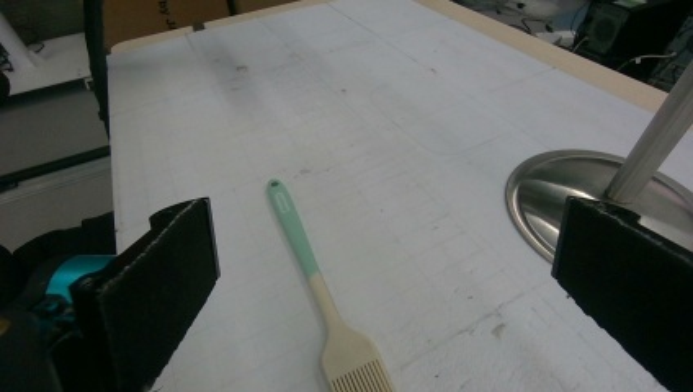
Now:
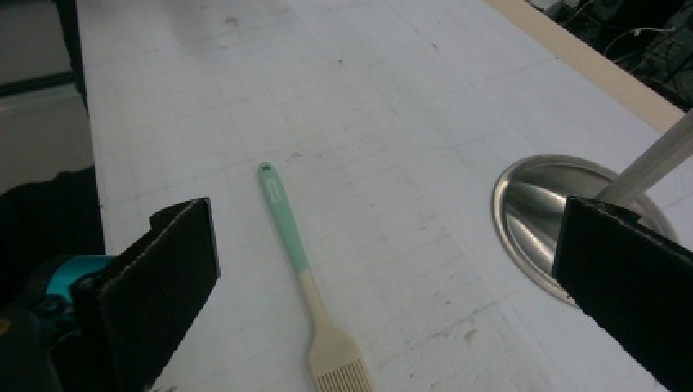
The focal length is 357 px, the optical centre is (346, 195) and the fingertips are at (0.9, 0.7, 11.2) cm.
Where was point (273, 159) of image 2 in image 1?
[282, 176]
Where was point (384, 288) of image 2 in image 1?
[400, 287]
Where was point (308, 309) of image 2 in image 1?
[320, 312]
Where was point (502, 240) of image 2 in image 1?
[522, 233]
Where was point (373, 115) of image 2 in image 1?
[377, 131]
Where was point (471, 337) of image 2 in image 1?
[500, 332]
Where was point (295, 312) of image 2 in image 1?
[306, 316]
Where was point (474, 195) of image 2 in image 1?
[487, 192]
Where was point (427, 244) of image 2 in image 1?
[442, 242]
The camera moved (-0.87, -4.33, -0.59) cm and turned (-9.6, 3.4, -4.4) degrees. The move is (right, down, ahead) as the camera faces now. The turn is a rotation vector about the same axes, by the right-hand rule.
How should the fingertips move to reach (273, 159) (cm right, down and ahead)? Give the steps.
Same point in image 1: (282, 176)
Lens distortion: small
Without the rotation = (282, 176) rotated by (9.6, -3.4, 4.4) degrees = (262, 108)
Parallax in y = 108 - 159 = -51 px
Pixels from centre = 108 - 195 = -87 px
Depth = (focal length * move down - pixels from centre * move ahead) / parallax = (357 * (-4.33) - (-87) * (-0.59)) / (-51) = (-1545.81 - 51.33) / (-51) = -1597.14 / (-51) = 31.3 cm
Right of the camera = (x - centre x) * depth / focal length = (273 - 346) * 31.3 / 357 = -6.4 cm
Down from the camera = (y - centre y) * depth / focal length = (159 - 195) * 31.3 / 357 = -3.2 cm
From the fingertips = (right, down, depth) - fingertips = (-6.4, -3.2, 31.3) - (0.9, 0.7, 11.2) = (-7.3, -3.9, 20.1) cm
Between the fingers? no
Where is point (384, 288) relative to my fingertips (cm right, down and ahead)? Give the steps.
Same point in image 1: (400, 287)
Lens distortion: small
Without the rotation = (400, 287) rotated by (9.6, -3.4, 4.4) degrees = (373, 228)
Parallax in y = 228 - 288 = -60 px
Pixels from centre = 228 - 195 = 33 px
Depth = (focal length * move down - pixels from centre * move ahead) / parallax = (357 * (-4.33) - 33 * (-0.59)) / (-60) = (-1545.81 - (-19.47)) / (-60) = -1526.34 / (-60) = 25.4 cm
Right of the camera = (x - centre x) * depth / focal length = (384 - 346) * 25.4 / 357 = 2.7 cm
Down from the camera = (y - centre y) * depth / focal length = (288 - 195) * 25.4 / 357 = 6.6 cm
From the fingertips = (right, down, depth) - fingertips = (2.7, 6.6, 25.4) - (0.9, 0.7, 11.2) = (1.8, 5.9, 14.2) cm
Between the fingers? no
